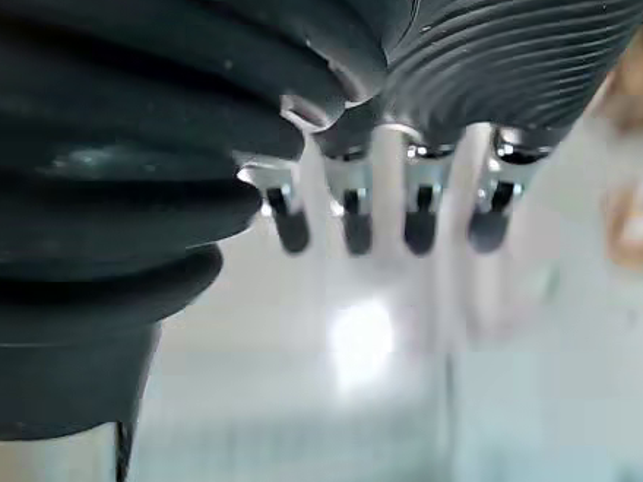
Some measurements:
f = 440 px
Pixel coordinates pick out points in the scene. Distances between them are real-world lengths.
**Find the distance between the spot at x=373, y=19 and the spot at x=28, y=418. Use a full sentence.**
distance from the spot at x=373, y=19 to the spot at x=28, y=418 is roughly 72 millimeters

**What's the distance to the spot at x=66, y=384 from the camera position? Use a full sentence.**
The z-distance from the camera to the spot at x=66, y=384 is 64 millimeters.

**Ranking the spot at x=82, y=453 and the spot at x=143, y=31 by distance from the camera, which comes out farther? Use a full sentence.**
When the spot at x=82, y=453 and the spot at x=143, y=31 are compared by camera distance, the farther is the spot at x=82, y=453.

